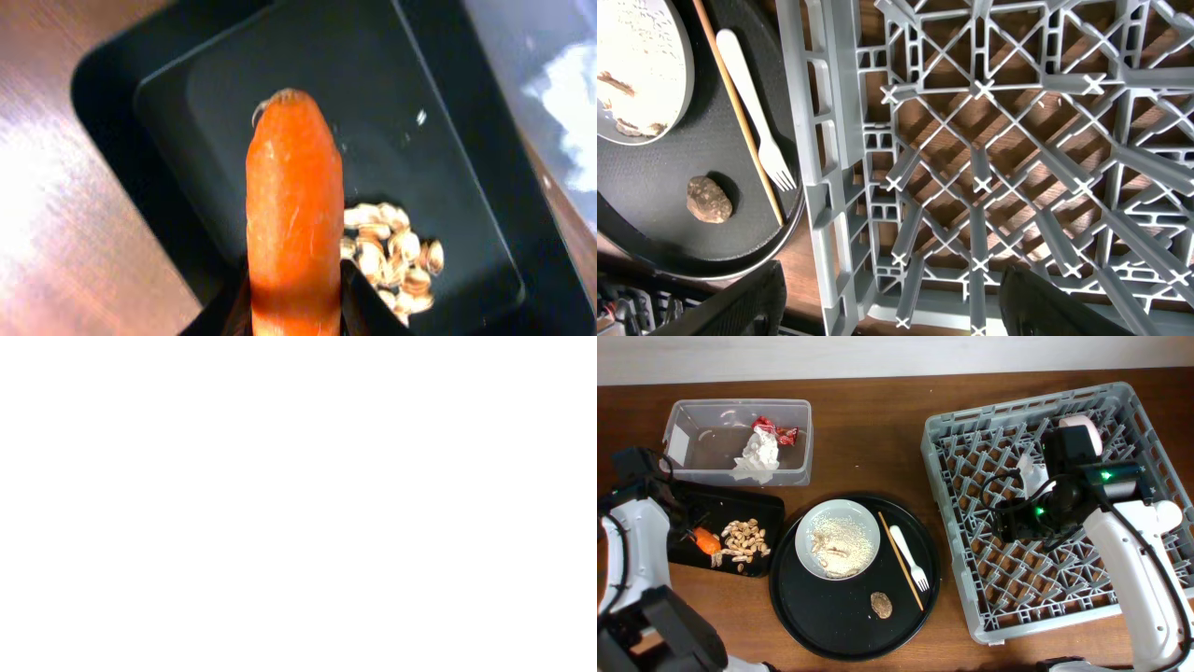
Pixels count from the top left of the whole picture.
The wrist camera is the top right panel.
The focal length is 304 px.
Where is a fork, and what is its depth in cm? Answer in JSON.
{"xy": [756, 103], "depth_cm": 29.2}
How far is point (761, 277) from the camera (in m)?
0.080
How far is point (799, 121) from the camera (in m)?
0.182
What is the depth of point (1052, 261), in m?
0.265
